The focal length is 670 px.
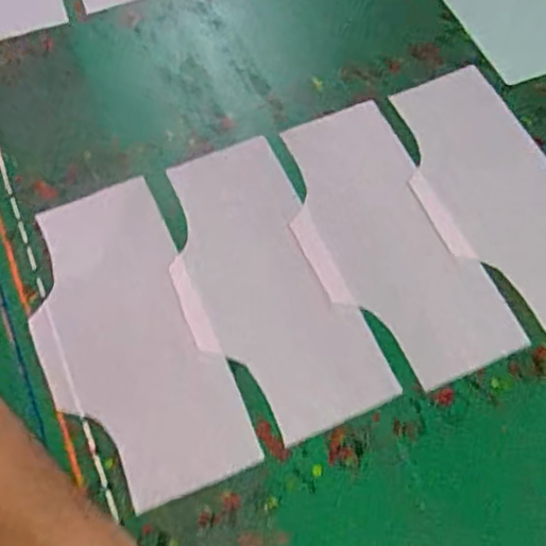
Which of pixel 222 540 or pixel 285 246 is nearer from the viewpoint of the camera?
pixel 222 540

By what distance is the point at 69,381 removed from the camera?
21.70 inches

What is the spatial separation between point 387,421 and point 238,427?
11.8 centimetres

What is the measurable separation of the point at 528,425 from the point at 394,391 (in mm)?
110

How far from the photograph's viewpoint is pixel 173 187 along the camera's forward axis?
64.2 cm

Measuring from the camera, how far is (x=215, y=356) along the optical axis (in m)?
0.562

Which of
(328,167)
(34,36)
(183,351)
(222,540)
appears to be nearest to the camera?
(222,540)

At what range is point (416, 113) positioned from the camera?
2.199 feet

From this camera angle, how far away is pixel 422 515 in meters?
0.498

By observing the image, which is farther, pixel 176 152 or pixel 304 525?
pixel 176 152

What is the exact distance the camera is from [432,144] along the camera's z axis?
2.128 ft

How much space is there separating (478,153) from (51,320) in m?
0.422

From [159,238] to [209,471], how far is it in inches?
8.44

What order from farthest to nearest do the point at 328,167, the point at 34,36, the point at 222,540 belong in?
the point at 34,36
the point at 328,167
the point at 222,540

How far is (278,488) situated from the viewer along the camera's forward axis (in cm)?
51.0

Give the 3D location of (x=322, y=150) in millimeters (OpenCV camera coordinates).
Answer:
(48, -120, 652)

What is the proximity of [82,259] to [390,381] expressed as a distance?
0.954 ft

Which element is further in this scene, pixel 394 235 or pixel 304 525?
pixel 394 235

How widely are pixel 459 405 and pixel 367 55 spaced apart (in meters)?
0.379

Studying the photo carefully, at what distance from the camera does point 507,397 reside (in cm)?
53.0

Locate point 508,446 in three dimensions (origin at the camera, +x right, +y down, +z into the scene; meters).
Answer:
(0.186, 0.137, 0.516)

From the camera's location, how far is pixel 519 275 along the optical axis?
58.6 cm

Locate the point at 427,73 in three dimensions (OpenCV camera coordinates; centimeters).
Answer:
(16.2, -20.9, 69.3)
